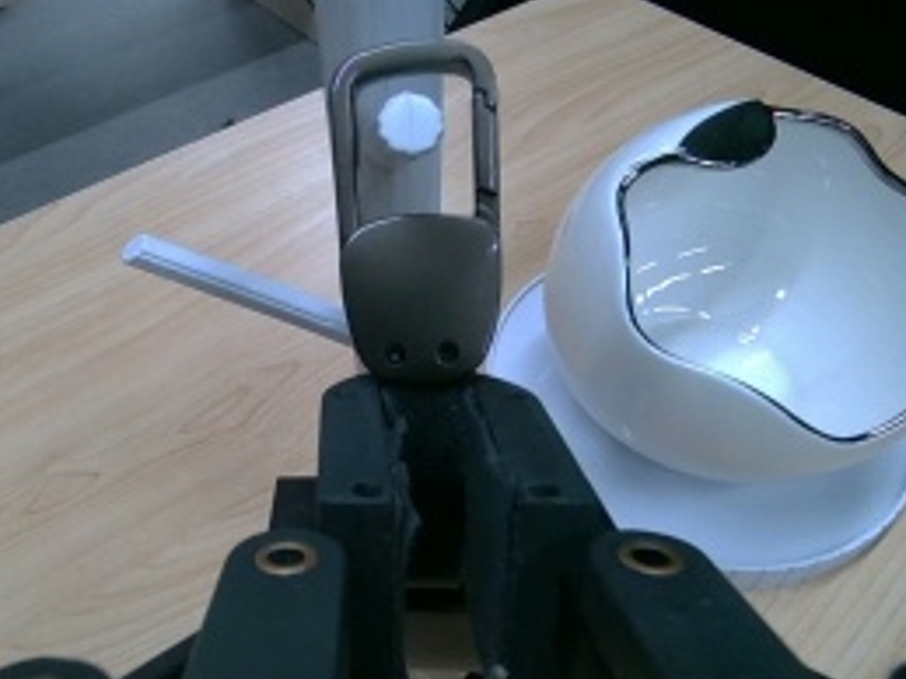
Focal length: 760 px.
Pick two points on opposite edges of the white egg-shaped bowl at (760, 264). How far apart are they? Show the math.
Real size ≈ 13.1 cm
Edges: (733, 476), (779, 108)
Apparent size = √((779 - 733)² + (476 - 108)²) = 371 px
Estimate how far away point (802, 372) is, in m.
0.29
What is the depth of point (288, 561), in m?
0.08
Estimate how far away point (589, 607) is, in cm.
7.4
